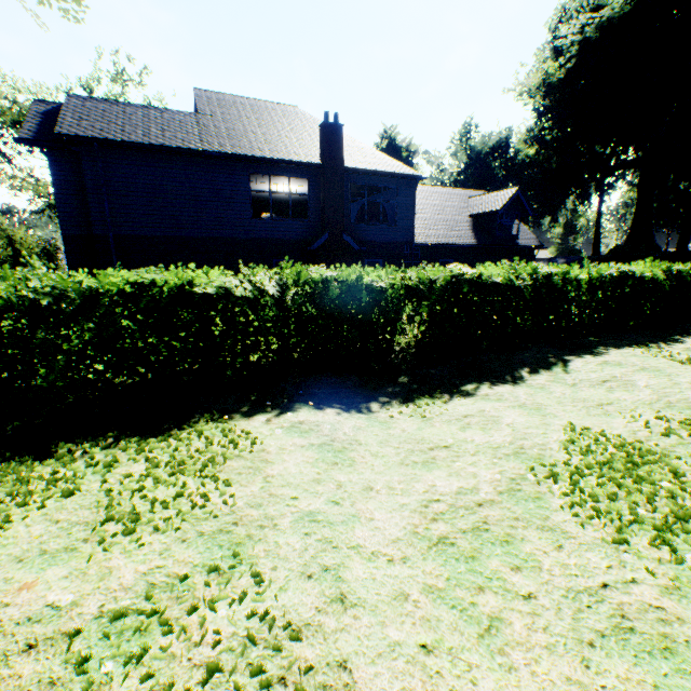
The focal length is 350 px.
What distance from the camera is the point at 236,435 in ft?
16.6

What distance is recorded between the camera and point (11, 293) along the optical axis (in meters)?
5.79

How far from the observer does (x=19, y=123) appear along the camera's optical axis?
28656 millimetres

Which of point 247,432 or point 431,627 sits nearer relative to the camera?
point 431,627

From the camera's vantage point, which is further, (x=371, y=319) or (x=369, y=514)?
(x=371, y=319)

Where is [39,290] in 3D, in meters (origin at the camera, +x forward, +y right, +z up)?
(5.65, -5.00, 0.89)

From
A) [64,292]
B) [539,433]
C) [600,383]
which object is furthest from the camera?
[600,383]

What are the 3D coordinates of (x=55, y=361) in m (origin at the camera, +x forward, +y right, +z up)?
(5.95, -4.99, -0.27)

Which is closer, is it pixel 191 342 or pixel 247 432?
pixel 247 432

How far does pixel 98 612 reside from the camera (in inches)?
100

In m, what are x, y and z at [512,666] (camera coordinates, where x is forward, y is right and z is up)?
(2.37, 1.14, -2.20)

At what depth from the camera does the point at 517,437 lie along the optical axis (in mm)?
5324

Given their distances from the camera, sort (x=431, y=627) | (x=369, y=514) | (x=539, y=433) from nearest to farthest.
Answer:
(x=431, y=627) → (x=369, y=514) → (x=539, y=433)

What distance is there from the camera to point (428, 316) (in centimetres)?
935

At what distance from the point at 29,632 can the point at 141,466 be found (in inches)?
80.5

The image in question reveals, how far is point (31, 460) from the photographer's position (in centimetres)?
447

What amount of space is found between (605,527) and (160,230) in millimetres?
16634

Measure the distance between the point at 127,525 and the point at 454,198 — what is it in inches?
1049

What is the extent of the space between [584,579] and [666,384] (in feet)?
21.1

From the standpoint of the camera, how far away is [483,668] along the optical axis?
232 centimetres

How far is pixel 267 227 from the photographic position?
1630 centimetres

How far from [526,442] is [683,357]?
8.05m

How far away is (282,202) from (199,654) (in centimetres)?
2653
